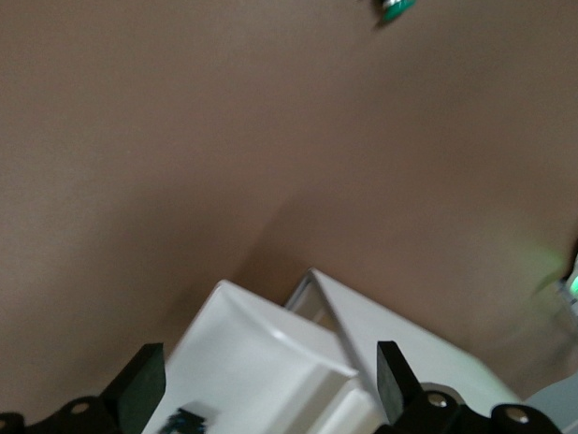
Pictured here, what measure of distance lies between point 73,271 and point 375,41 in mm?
465

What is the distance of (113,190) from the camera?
43.1 centimetres

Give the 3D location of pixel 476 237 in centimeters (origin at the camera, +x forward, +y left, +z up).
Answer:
(54.1, -28.4, -3.0)

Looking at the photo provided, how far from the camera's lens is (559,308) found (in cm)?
61.8

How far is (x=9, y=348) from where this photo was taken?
468 mm

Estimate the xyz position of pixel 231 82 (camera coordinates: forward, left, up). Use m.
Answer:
(0.416, 0.066, 0.155)

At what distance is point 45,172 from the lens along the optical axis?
1.352ft

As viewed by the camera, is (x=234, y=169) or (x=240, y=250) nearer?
(x=234, y=169)

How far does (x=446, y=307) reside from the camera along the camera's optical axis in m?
0.573

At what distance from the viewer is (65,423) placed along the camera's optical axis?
9.8cm

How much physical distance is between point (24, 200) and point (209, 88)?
24.8 cm

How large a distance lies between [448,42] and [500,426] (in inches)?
18.28

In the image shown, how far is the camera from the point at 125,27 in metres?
0.382

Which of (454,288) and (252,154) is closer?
(252,154)

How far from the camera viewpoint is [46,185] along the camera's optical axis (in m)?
0.416

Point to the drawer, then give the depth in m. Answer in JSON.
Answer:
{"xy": [264, 350], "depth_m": 0.356}

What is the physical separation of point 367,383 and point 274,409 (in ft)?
0.427

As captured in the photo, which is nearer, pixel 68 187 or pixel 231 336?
pixel 231 336
